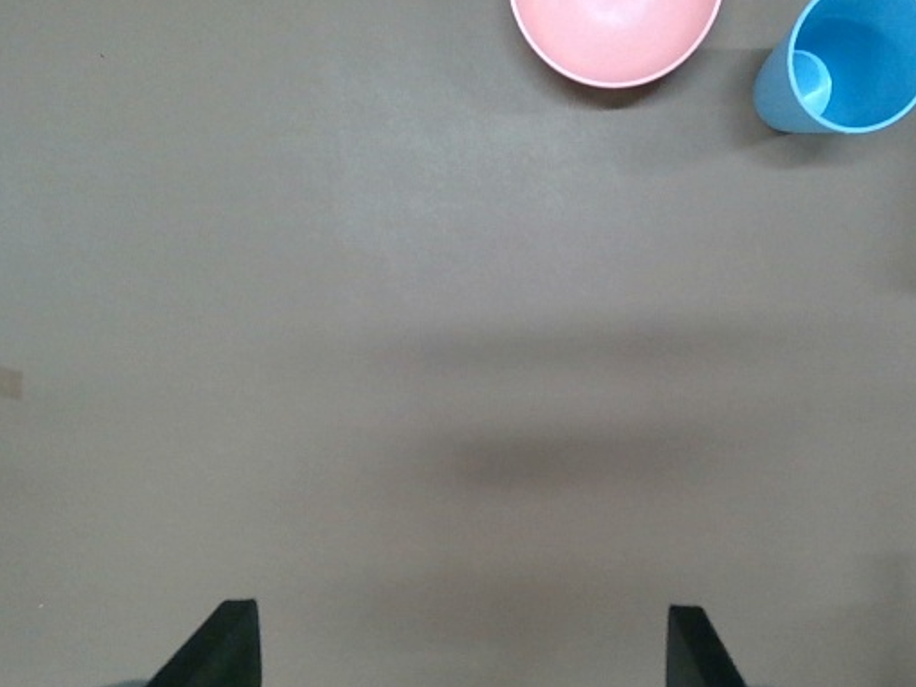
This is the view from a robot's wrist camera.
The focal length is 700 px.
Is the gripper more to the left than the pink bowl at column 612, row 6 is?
Yes

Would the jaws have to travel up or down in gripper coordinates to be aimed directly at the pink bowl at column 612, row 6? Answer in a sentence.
To aim directly at the pink bowl at column 612, row 6, the end effector must shift, in its own frame, up.

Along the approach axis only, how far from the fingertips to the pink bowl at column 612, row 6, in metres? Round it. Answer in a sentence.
Depth-wise, along the approach, the pink bowl at column 612, row 6 lies in front of the fingers by 0.34 metres.

